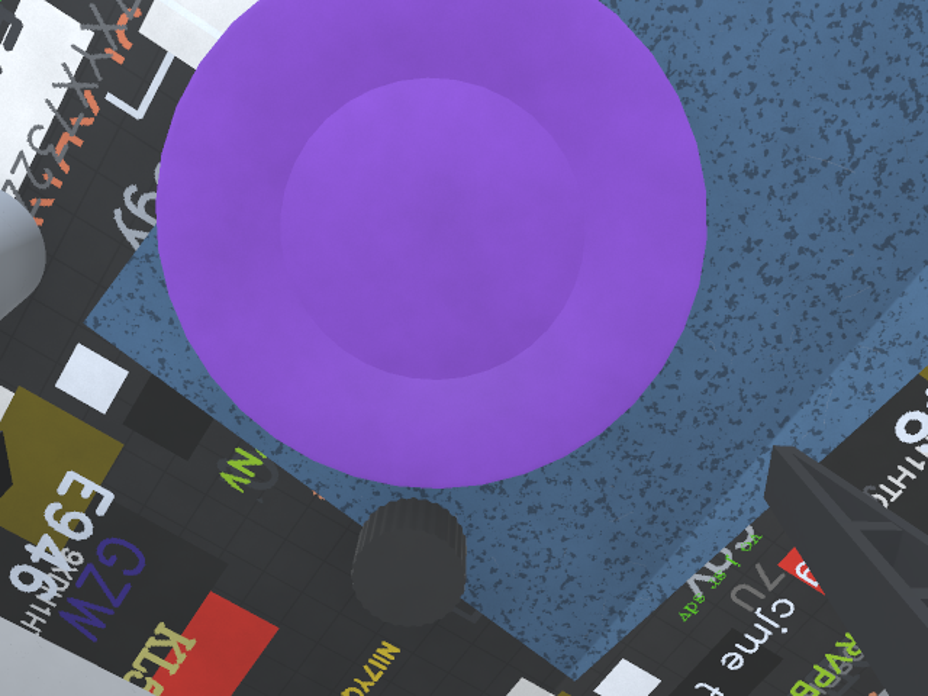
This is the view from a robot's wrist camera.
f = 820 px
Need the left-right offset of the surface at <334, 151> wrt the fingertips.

Left by 4.6 centimetres

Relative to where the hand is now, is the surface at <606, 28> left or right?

Right

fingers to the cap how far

32.0 centimetres

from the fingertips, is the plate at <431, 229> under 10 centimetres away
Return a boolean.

False

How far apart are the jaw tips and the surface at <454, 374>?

30.1 centimetres

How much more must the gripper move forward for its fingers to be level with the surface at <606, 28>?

27.1 centimetres

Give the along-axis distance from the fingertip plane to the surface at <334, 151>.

28.6 centimetres

